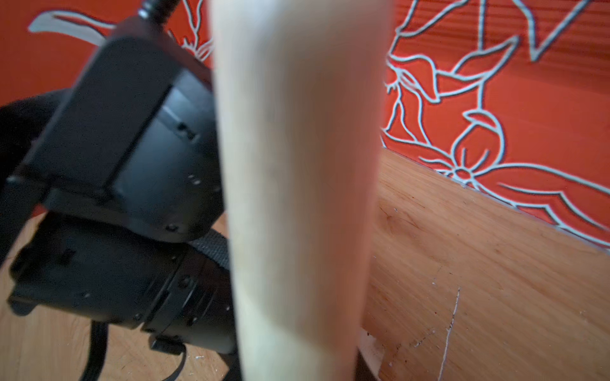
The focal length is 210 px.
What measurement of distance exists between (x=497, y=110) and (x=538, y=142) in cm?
6.9

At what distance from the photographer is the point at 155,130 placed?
0.073 metres

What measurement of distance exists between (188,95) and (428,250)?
1.114 ft

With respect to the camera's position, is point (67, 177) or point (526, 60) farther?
point (526, 60)

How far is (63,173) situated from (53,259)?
38 mm

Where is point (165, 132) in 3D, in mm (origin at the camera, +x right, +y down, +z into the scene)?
(-46, -17, 74)

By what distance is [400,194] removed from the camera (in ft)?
1.235

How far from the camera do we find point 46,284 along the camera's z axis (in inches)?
3.41

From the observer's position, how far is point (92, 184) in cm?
7.6

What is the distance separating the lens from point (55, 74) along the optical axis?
13.42 inches

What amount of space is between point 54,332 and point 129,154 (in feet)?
1.070

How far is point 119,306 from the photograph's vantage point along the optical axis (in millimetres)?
99

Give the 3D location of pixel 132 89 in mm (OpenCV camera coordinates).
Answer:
(-53, -29, 68)

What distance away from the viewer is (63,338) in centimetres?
24.1

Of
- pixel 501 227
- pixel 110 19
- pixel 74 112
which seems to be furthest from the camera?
pixel 110 19

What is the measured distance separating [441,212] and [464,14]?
0.276 metres

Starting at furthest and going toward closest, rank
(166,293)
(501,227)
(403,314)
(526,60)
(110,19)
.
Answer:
1. (110,19)
2. (501,227)
3. (526,60)
4. (403,314)
5. (166,293)

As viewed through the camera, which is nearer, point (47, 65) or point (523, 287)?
point (523, 287)

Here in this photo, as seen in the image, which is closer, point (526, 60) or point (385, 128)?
point (526, 60)

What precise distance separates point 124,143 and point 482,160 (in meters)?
0.490

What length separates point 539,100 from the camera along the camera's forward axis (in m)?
0.295

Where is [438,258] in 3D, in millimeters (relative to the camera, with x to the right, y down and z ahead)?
(194, 94, 294)

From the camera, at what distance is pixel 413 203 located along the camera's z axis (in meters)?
0.361
